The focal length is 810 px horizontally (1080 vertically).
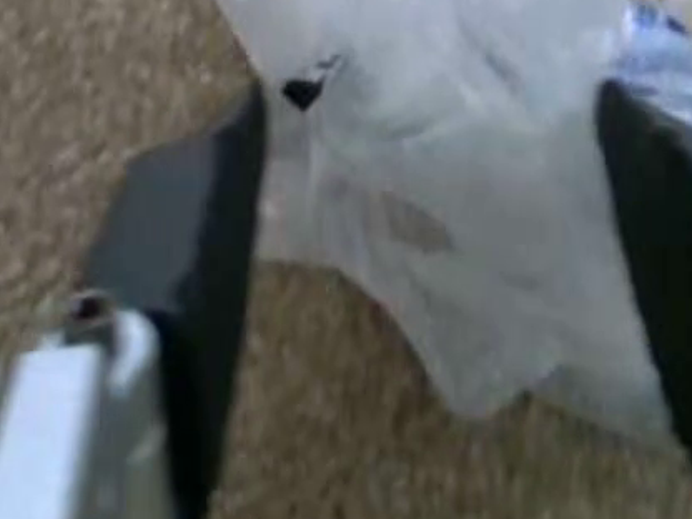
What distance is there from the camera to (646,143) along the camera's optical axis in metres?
0.109

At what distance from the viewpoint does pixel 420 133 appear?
0.417 ft

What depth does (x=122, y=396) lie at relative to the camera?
7.6cm

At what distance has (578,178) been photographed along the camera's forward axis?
5.10 inches

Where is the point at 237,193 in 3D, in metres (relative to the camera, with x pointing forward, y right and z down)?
(0.108, -0.015, -0.007)

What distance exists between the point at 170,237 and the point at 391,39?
50 millimetres

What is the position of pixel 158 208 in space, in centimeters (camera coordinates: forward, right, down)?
(9.5, -2.2, -0.5)

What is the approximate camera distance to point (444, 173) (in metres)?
0.129

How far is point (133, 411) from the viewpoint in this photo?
78 millimetres

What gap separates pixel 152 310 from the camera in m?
0.082

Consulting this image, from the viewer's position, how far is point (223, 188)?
0.333ft

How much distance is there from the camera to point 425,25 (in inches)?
4.89

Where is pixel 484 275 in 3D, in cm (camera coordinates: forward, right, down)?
(13.6, 2.3, 0.2)
